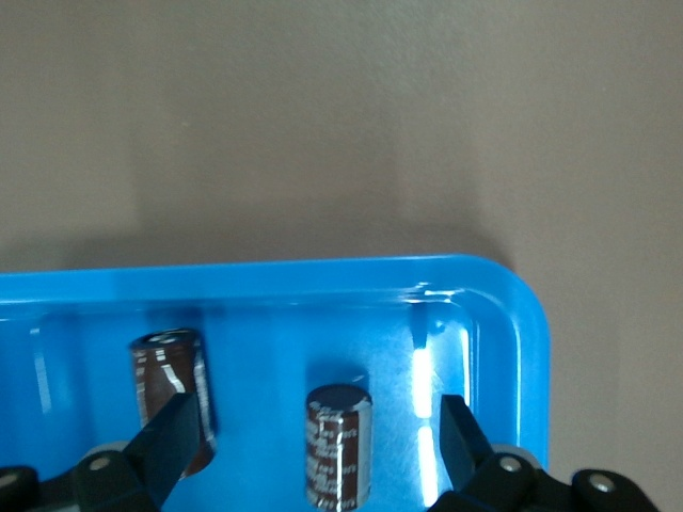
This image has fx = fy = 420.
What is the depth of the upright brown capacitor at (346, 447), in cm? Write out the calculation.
Physical span ~ 2.8 cm
Edge pixels: (306, 447), (370, 447)
Span in pixels = 370 - 306 = 64 px
Depth = focal length * physical span / span in pixels = 420 * 2.8 / 64 = 18.4 cm
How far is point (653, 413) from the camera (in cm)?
19.0
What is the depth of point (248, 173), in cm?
19.0
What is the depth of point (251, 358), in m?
0.200
